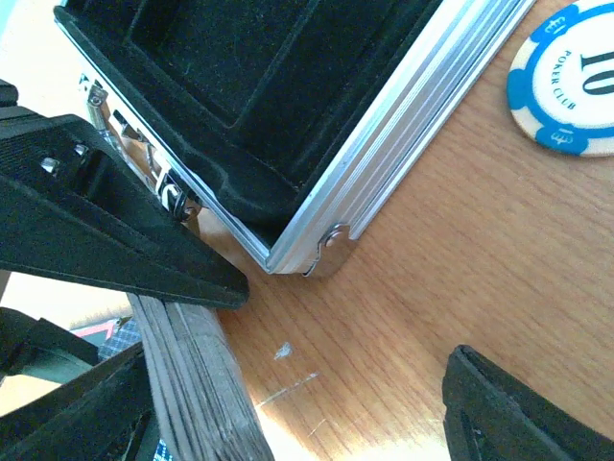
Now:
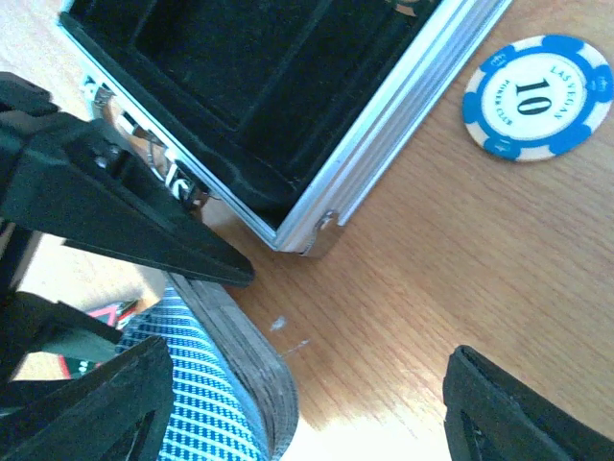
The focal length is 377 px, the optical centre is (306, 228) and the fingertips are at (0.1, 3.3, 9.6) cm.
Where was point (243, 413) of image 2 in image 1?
out of view
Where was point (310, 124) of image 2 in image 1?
[317, 117]
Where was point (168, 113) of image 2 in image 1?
[153, 111]
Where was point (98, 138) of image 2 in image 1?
[57, 136]
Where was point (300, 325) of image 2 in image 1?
[308, 354]
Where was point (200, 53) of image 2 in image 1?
[200, 42]
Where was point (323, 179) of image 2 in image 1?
[325, 186]
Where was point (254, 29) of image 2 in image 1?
[257, 11]
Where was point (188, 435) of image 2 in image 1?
out of view
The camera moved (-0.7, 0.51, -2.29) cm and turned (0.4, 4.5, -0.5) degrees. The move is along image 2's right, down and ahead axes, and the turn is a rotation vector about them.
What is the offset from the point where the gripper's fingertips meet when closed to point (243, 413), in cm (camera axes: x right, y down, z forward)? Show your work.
Same point in image 1: out of view, so can't triangulate
Estimated depth ≈ 9.4 cm
Right of the camera = (x - centre x) · depth / focal length = (243 - 306) · 9.4 / 377 = -1.6 cm
Down from the camera = (y - centre y) · depth / focal length = (413 - 228) · 9.4 / 377 = 4.6 cm
From the fingertips = (right, down, depth) - fingertips = (-1.6, 4.6, 9.4) - (0.1, 3.3, 9.6) = (-1.7, 1.3, -0.2) cm
Between the fingers? maybe
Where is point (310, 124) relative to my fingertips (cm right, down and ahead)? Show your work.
Same point in image 1: (317, 117)
Lens distortion: small
With the camera's turn undone = (317, 117) rotated by (-0.4, -4.5, 0.5) degrees = (288, 120)
Disparity in x = 288 - 310 = -22 px
Pixels from centre = 288 - 306 = -18 px
Depth = (focal length · move right - pixels from centre · move ahead) / disparity = (377 · (-0.7) - (-18) · (-2.29)) / (-22) = (-263.9 - 41.22) / (-22) = -305.12 / (-22) = 13.9 cm
Right of the camera = (x - centre x) · depth / focal length = (310 - 306) · 13.9 / 377 = 0.1 cm
Down from the camera = (y - centre y) · depth / focal length = (124 - 228) · 13.9 / 377 = -3.8 cm
From the fingertips = (right, down, depth) - fingertips = (0.1, -3.8, 13.9) - (0.1, 3.3, 9.6) = (0.0, -7.1, 4.3) cm
Between the fingers? no
